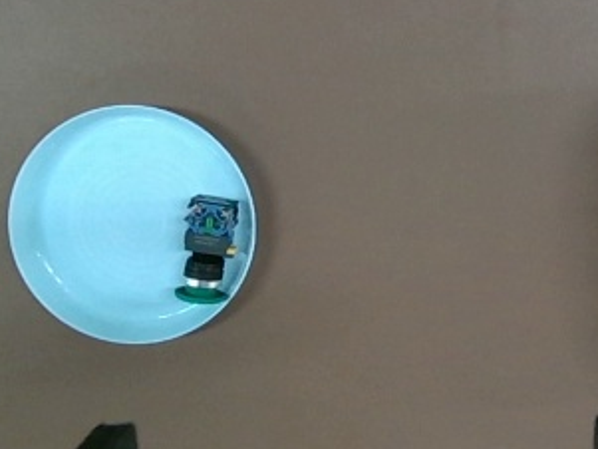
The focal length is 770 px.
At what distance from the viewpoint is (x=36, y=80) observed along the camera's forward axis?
24.25 inches

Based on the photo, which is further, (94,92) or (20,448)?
(20,448)

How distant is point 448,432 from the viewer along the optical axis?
63.9cm

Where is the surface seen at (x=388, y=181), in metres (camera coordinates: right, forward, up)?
(0.071, 0.603, 0.034)

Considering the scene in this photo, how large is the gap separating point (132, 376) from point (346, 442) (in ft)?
0.590

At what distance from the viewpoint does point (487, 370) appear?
0.625m

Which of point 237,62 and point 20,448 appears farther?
point 20,448

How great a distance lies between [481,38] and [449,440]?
327mm

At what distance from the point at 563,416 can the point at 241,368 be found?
0.265m

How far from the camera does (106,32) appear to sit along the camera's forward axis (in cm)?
60.2

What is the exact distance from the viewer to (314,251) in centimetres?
62.0

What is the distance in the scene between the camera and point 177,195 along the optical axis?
619mm

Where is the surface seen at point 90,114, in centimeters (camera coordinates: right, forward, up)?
(-15.3, 59.7, 8.3)

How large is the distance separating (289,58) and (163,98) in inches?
3.98

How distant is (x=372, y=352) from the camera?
0.632m

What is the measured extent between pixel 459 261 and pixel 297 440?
19.8cm

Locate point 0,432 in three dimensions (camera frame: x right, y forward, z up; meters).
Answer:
(-0.234, 0.678, -0.163)

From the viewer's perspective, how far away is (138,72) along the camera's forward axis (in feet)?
1.988

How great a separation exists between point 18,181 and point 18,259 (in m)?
0.059

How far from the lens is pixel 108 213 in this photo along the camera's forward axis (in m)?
0.628
